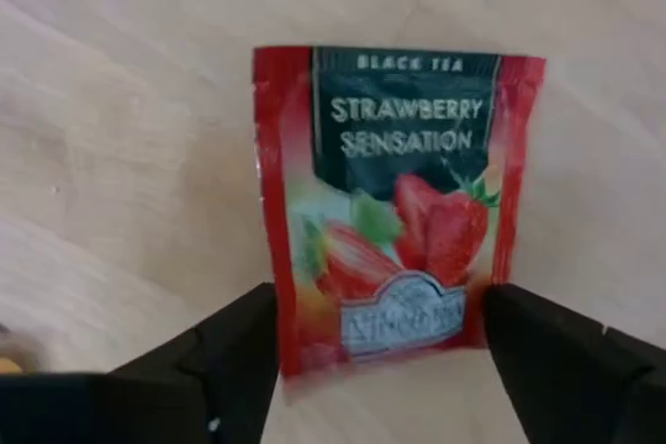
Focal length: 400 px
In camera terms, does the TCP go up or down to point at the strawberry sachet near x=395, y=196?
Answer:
up
